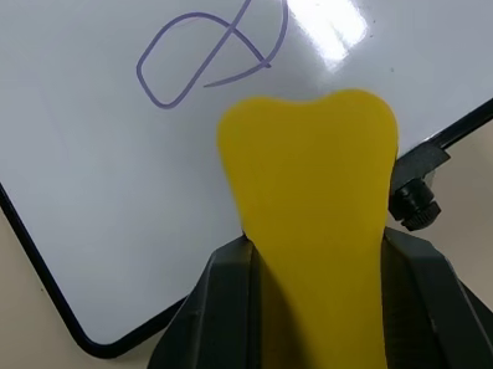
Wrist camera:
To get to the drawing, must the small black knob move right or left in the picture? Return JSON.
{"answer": "left"}
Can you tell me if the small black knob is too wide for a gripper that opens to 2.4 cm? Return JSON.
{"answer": false}
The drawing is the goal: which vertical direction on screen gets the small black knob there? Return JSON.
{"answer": "up"}
